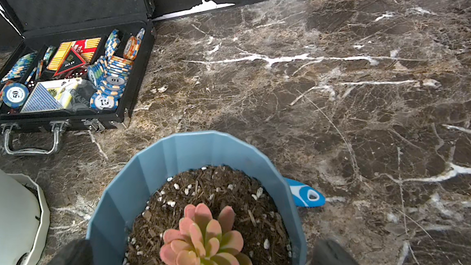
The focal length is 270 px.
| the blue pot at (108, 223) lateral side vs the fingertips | left |
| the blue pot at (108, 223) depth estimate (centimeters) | 19 |
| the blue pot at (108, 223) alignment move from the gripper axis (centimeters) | left: 6, then down: 7 |
